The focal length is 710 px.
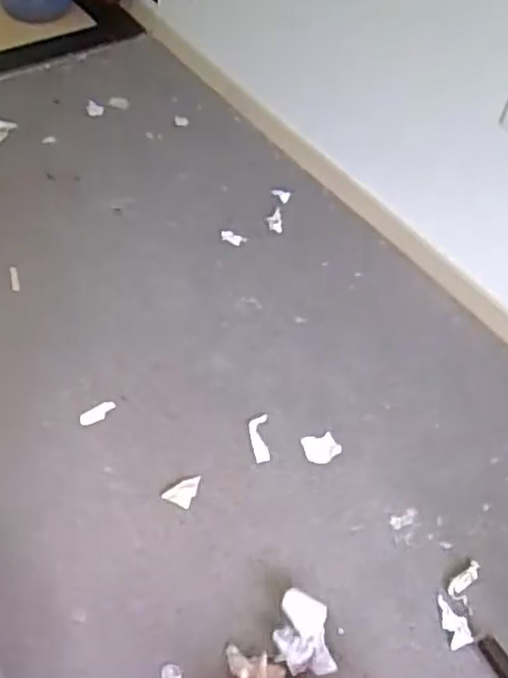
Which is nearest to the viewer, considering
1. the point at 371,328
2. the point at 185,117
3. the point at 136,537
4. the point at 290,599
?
the point at 290,599

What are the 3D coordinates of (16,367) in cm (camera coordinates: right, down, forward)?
(-56.1, 6.7, 166.8)

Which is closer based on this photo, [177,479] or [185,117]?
[177,479]

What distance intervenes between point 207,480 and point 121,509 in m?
0.187

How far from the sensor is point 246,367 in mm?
1695

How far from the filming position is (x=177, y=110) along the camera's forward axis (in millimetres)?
2249

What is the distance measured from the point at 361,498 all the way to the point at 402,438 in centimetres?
19.1

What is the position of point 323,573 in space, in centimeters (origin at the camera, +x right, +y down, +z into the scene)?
(13.5, 45.7, 141.4)

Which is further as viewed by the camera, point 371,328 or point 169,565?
point 371,328

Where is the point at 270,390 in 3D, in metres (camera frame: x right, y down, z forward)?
(0.038, 0.119, 1.658)

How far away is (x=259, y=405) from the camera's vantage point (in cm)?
163.1

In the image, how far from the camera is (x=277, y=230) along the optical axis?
201.1 cm

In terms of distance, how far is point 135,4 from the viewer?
233.0 centimetres

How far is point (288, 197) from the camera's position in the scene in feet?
6.800

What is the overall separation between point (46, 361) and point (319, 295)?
0.723 metres

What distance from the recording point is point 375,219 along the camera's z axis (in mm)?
2048

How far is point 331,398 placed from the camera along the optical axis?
1.668m

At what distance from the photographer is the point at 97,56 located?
7.894 ft

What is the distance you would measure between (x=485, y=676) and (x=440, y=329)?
82.4 cm

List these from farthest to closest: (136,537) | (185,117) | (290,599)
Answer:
1. (185,117)
2. (136,537)
3. (290,599)

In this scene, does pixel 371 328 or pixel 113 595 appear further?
pixel 371 328

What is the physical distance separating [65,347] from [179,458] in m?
0.408

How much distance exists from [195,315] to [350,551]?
668 millimetres
